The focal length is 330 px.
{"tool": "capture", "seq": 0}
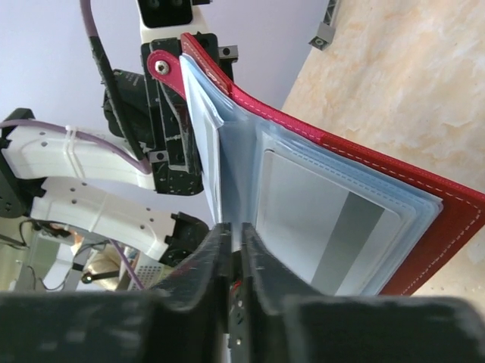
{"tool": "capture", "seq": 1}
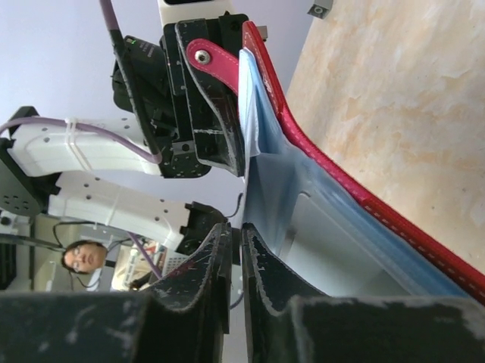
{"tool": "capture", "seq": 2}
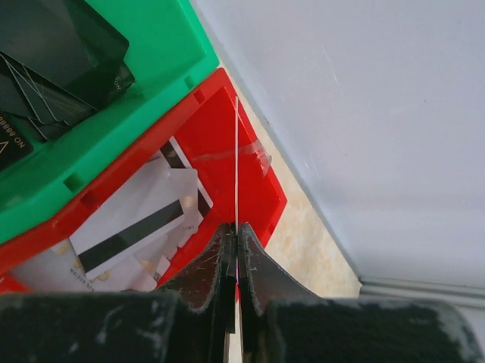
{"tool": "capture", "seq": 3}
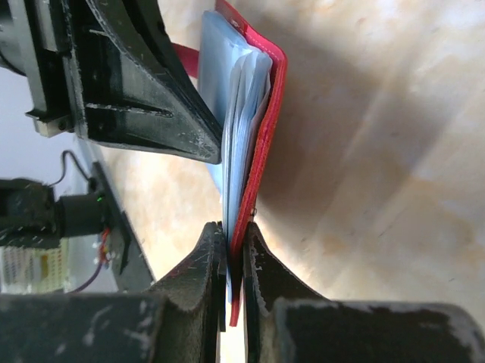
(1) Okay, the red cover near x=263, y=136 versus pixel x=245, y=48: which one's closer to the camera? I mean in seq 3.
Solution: red cover near x=263, y=136
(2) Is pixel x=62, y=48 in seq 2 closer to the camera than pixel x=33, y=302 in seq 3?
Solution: No
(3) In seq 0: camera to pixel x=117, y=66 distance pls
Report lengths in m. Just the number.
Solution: 0.695
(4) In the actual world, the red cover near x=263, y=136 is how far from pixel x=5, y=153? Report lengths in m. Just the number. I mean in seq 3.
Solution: 0.749
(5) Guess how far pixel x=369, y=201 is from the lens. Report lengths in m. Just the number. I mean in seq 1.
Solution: 0.099
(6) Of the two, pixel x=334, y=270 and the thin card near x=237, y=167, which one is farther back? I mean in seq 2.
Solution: pixel x=334, y=270
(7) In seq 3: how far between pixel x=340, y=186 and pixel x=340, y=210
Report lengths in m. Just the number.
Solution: 0.011
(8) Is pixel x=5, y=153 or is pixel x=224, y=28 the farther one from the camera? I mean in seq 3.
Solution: pixel x=5, y=153
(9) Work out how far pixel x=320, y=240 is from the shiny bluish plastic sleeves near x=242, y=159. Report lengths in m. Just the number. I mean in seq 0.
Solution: 0.049
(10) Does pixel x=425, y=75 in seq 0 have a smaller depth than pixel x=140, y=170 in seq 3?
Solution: Yes
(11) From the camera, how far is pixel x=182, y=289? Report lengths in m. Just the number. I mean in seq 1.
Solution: 0.076
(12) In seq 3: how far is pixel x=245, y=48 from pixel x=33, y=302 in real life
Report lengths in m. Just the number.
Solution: 0.138
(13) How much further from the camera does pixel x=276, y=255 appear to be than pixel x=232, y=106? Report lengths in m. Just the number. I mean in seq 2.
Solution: 0.170
